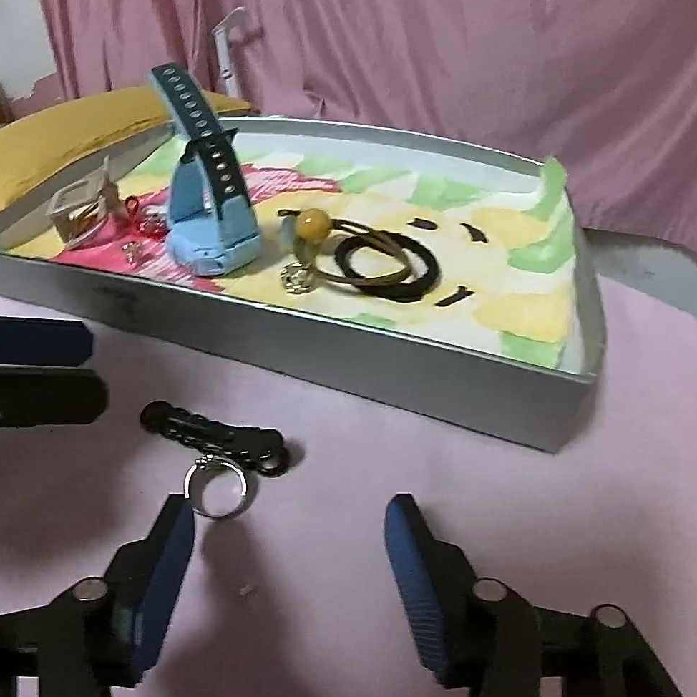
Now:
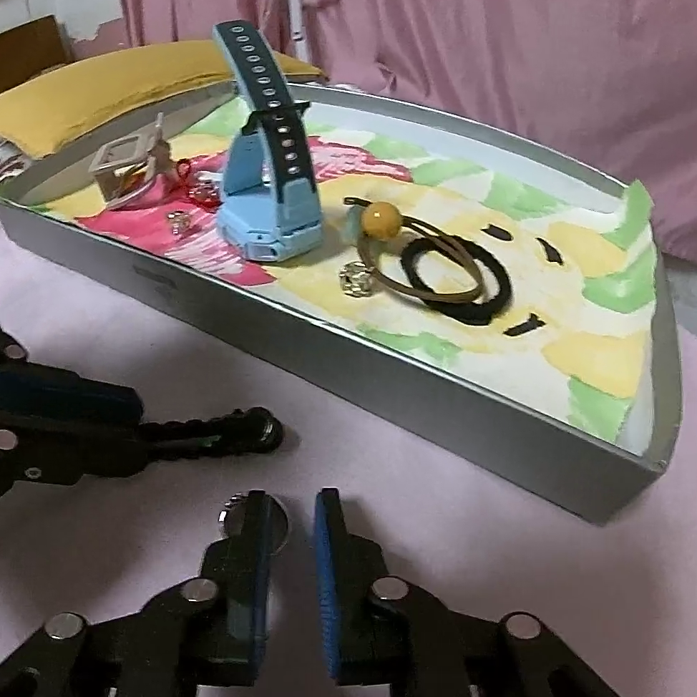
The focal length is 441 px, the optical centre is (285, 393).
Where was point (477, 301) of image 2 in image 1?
[406, 281]
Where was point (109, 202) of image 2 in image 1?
[66, 243]
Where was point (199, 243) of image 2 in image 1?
[153, 268]
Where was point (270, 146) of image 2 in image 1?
[207, 170]
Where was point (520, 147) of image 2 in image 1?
[441, 147]
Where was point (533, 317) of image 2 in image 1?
[462, 288]
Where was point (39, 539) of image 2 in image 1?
[33, 538]
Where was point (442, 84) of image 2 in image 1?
[370, 103]
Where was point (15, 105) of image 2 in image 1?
out of view
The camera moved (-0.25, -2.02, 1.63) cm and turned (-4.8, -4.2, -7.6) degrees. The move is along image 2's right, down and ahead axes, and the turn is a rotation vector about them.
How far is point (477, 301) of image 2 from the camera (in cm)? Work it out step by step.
In image 1: (406, 281)
Lens distortion: too large to triangulate
Estimated depth ≈ 17.5 cm
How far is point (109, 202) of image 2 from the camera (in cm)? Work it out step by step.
In image 1: (66, 243)
Lens distortion: too large to triangulate
Estimated depth ≈ 23.3 cm
